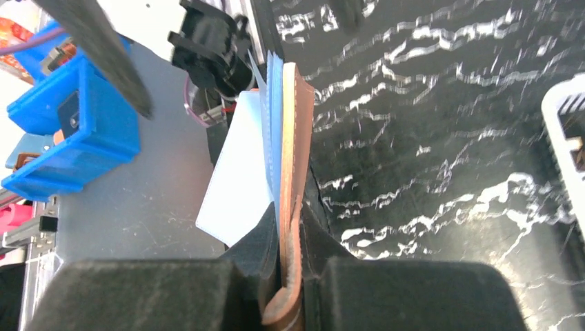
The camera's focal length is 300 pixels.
What's the camera depth reading for the point at (302, 52) (meters)? Round it.
~0.45 m
Check whether the distance from the camera to the point at (430, 294) is below 0.046 m. Return a boolean.
true
If you measured from the camera, would the point at (546, 270) or the point at (387, 164) be closer?
the point at (546, 270)
What's the depth of the point at (456, 219) in this frame (meters)? Round it.
~0.31 m
Depth reading at the point at (151, 67) (meters)? Round it.
~0.60 m
Depth reading at the point at (439, 158) (meters)? Round it.
~0.34 m
Any idea how far the point at (151, 67) is from the point at (302, 52) (meters)? Round it.
~0.33 m
how far away is the point at (439, 158) from the point at (387, 164)
Report lengths in meters. Round it.
~0.06 m
